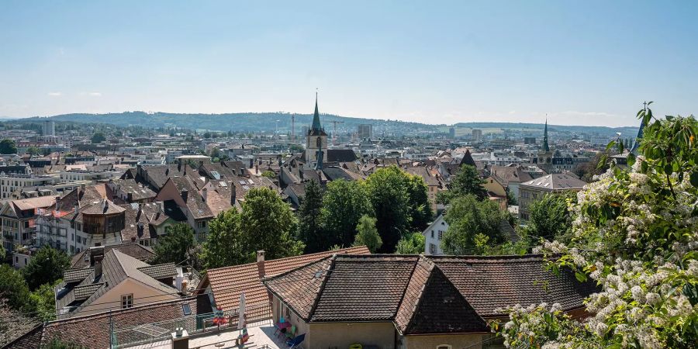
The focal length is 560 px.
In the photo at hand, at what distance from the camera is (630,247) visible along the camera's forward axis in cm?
905

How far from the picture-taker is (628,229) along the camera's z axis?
28.4ft

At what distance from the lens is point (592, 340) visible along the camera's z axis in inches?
309

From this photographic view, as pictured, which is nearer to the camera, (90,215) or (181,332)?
(181,332)

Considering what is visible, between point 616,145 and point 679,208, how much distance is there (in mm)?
1242

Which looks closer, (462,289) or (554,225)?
(462,289)

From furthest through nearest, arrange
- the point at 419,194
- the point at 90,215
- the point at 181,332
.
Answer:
the point at 419,194
the point at 90,215
the point at 181,332

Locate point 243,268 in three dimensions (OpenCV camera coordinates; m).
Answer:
(-4.33, 3.85, 23.05)

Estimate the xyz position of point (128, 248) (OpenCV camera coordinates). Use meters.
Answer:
(-17.51, 5.88, 44.72)

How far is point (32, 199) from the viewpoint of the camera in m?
72.2

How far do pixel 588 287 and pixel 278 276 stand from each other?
10100 mm

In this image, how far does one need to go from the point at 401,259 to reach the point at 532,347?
951 centimetres

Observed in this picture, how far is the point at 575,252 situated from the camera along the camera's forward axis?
30.7ft

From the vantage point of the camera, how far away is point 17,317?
30188 millimetres

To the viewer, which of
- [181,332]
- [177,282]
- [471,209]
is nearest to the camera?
[181,332]

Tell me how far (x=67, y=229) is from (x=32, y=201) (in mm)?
18136

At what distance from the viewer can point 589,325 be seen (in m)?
7.52

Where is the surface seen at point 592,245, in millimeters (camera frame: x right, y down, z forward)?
(4258, 1239, 9836)

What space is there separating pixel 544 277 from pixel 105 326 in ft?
52.2

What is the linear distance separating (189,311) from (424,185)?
47566 millimetres

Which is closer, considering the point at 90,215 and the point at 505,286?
the point at 505,286

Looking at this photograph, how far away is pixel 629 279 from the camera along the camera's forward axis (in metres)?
7.57

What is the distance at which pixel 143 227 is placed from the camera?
57.4m
